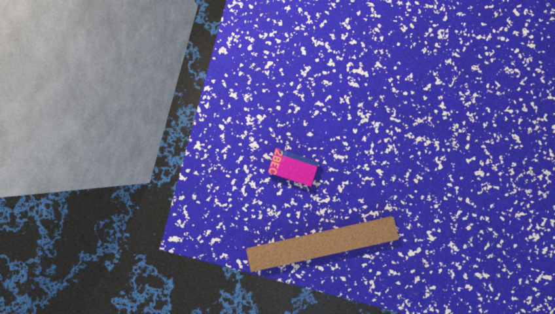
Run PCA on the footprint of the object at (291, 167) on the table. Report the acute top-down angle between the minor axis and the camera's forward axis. 18°
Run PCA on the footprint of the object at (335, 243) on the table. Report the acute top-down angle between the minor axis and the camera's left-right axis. 77°
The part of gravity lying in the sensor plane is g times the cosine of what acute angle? 88°
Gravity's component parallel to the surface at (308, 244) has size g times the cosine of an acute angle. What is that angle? 90°
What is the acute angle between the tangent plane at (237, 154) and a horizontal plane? 0°
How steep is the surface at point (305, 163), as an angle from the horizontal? 0°
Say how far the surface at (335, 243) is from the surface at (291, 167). 0.135 m
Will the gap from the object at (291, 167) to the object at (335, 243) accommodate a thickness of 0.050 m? yes
